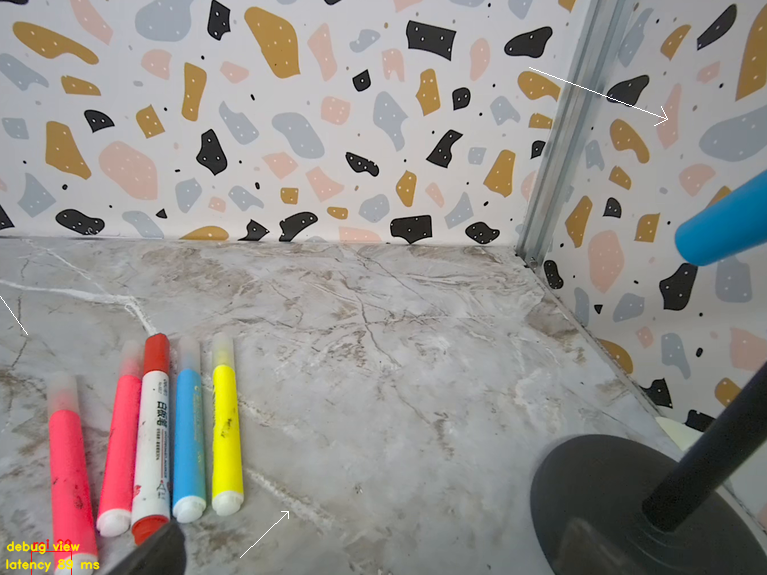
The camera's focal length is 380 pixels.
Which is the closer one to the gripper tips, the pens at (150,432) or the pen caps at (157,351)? the pens
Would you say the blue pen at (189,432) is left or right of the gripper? left
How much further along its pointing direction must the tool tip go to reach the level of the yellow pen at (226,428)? 11 centimetres
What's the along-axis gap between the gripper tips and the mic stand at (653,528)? 7 centimetres
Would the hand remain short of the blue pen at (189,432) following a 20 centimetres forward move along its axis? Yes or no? no
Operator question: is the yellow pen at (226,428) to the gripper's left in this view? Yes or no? yes
